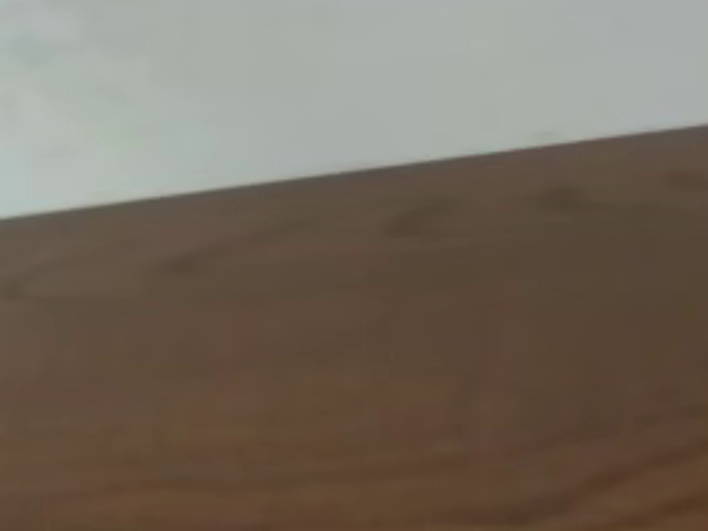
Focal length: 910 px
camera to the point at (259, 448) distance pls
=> 380 millimeters.
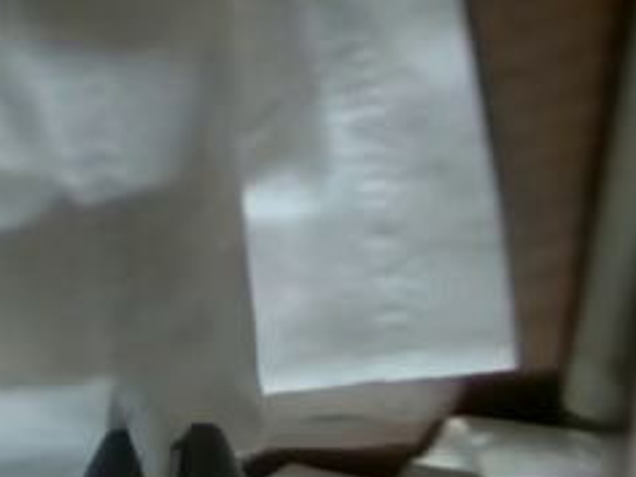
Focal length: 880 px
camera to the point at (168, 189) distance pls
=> 129 millimeters.
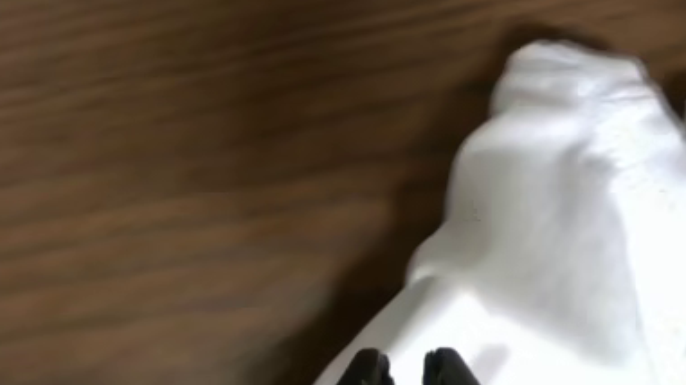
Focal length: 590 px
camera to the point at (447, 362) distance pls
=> 87 millimeters.
